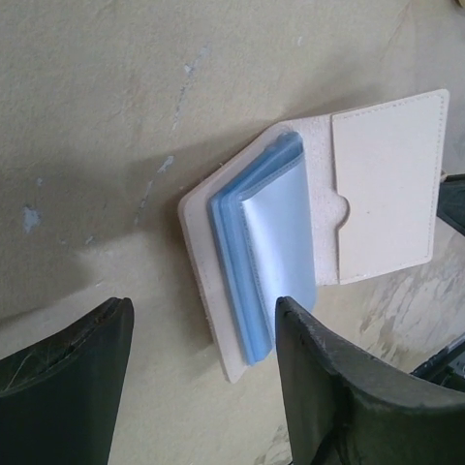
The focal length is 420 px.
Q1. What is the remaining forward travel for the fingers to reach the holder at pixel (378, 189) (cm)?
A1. 7.9 centimetres

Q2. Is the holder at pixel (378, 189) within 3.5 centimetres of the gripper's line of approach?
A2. no

